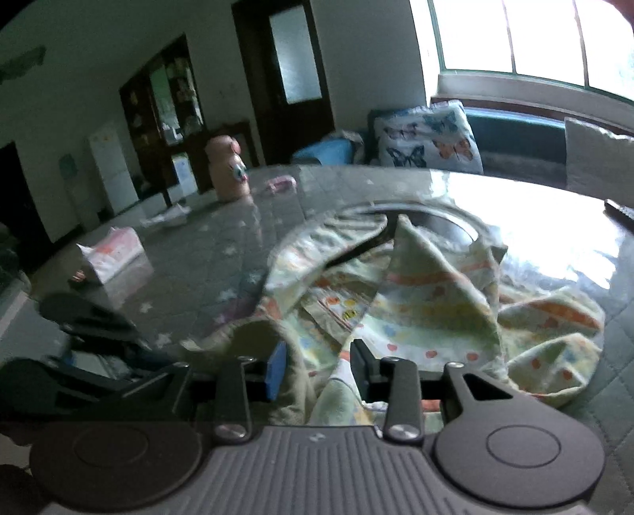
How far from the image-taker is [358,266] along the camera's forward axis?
0.36 meters

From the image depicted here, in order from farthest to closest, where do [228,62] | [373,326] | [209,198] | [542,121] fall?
[228,62], [542,121], [209,198], [373,326]

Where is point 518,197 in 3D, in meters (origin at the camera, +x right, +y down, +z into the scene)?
(0.397, -0.152, 0.464)

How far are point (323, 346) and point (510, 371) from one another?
0.530 ft

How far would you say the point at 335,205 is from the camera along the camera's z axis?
0.55 m

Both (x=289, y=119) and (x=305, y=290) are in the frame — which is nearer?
(x=305, y=290)

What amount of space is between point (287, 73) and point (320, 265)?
2.98 m

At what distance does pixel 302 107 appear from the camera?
251.7 centimetres

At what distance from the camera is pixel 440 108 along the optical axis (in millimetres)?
1514

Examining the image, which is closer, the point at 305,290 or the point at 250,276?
the point at 305,290

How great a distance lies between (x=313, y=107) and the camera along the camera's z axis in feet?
8.06

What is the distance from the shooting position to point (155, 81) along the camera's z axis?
3242 mm

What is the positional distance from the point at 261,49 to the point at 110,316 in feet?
10.37

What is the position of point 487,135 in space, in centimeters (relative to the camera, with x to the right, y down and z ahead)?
(110.2, -89.5, 150.6)

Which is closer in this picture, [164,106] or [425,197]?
[425,197]

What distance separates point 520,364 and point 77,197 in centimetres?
529.5

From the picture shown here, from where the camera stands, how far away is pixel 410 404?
0.07 metres

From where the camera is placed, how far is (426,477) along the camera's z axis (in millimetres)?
42

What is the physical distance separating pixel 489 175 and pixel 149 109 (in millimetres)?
4716

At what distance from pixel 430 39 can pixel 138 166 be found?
184.41 inches

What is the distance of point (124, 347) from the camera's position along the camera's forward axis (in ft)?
0.54

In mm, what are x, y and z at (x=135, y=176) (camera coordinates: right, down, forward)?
(-3082, -1660, 4108)

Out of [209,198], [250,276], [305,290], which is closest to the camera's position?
[305,290]
